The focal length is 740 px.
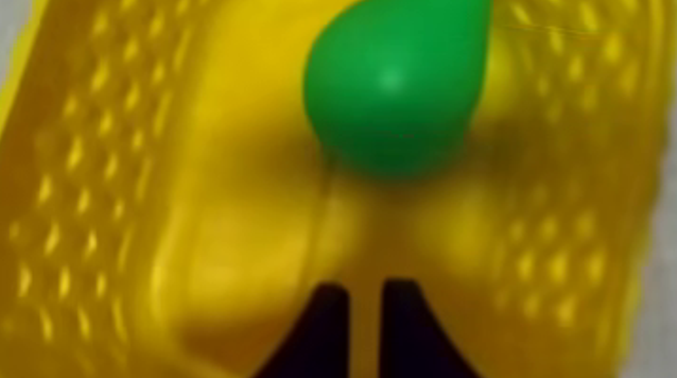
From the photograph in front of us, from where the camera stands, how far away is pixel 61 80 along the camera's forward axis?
0.217 m

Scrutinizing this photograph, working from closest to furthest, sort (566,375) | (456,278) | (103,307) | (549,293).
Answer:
(566,375) → (549,293) → (103,307) → (456,278)

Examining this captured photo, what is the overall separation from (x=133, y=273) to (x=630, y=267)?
183 mm

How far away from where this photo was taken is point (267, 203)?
0.289 metres

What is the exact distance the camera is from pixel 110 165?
253 mm

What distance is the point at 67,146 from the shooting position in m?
0.228

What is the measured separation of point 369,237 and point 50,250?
12.2cm

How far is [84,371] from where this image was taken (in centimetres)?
22.7

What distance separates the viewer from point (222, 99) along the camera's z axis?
29.4cm

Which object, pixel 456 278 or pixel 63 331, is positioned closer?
pixel 63 331

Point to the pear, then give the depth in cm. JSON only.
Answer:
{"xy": [401, 76], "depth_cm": 23.5}

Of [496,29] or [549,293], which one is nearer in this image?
[549,293]

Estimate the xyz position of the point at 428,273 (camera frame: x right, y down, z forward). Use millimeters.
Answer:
(35, 33, 283)

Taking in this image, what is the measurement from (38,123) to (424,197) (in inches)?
5.85

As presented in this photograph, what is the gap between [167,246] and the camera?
285mm

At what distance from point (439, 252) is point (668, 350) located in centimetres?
10.5

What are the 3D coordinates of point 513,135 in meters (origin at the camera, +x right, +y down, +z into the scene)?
(0.068, -0.021, 0.280)

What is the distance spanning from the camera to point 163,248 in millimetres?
285
